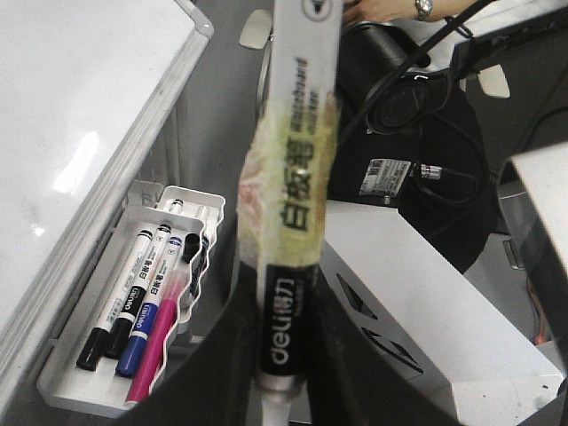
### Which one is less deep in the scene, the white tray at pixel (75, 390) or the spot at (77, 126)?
spot at (77, 126)

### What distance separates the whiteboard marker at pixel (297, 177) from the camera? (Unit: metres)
0.100

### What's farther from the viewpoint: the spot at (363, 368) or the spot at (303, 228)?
spot at (303, 228)

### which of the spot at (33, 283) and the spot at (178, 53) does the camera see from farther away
spot at (178, 53)

